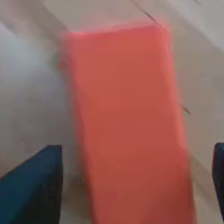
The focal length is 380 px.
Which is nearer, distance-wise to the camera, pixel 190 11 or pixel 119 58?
pixel 119 58

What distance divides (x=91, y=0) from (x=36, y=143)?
5.4cm

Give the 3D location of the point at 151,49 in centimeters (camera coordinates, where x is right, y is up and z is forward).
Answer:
(1.0, 1.7, 10.0)

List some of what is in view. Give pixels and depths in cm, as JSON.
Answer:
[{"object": "orange block", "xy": [129, 133], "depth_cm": 10.1}]

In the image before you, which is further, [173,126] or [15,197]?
[173,126]

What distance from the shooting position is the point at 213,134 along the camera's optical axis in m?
0.137

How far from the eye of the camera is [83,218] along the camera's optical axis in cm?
13.6

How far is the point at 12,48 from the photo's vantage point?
0.429ft

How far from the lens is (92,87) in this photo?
0.100 meters

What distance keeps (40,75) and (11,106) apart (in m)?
0.015

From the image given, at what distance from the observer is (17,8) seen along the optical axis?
0.130 m

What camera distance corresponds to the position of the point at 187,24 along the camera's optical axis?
0.134 metres

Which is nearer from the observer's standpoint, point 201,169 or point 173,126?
point 173,126

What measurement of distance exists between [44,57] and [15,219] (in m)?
0.075

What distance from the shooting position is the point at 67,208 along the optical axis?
0.135 meters

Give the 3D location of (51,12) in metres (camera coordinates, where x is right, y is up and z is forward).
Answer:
(-0.021, 0.035, 0.131)

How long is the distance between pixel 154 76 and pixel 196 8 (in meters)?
0.047

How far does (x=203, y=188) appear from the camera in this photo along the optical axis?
138mm
